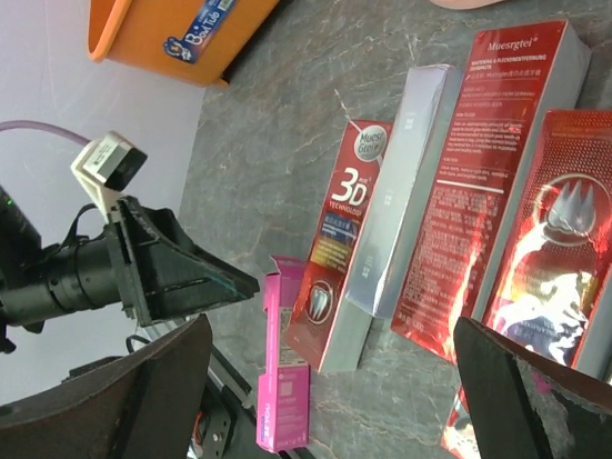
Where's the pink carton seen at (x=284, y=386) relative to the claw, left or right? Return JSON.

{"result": "left"}

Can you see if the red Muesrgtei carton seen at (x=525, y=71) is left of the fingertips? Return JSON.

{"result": false}

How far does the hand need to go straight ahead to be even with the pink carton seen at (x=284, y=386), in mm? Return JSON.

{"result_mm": 93}

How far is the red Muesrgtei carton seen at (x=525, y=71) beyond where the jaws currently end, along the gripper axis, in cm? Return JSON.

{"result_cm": 15.1}

